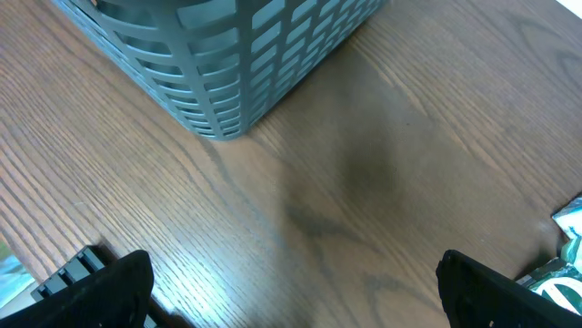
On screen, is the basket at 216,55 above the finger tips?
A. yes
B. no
A
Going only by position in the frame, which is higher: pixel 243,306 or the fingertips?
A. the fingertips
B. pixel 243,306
A
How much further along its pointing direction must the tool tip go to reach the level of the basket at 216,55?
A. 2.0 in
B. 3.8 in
B
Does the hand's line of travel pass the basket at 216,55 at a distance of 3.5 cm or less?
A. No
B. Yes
A
